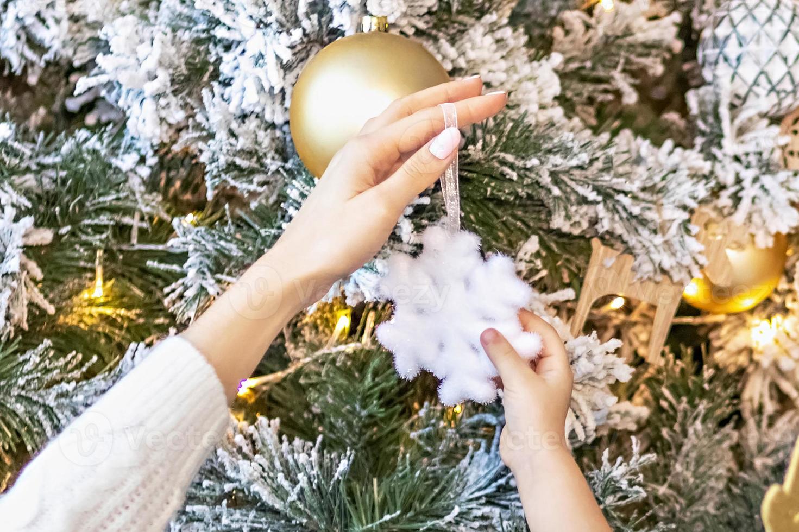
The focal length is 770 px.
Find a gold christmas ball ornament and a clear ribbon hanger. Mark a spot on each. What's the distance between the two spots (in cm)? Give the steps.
Gold christmas ball ornament: at (354, 89), depth ≈ 45.9 cm
Clear ribbon hanger: at (451, 177), depth ≈ 48.4 cm
Gap across the image ≈ 7.8 cm
Depth gap = 48.4 - 45.9 = 2.5 cm
Distance = √(gap across the image² + depth gap²) = √(7.8² + 2.5²) = 8.2 cm
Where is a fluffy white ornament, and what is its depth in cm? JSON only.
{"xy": [454, 313], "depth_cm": 48.8}
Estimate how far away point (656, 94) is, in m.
0.676
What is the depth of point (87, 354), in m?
0.526
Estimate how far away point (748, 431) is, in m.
0.686
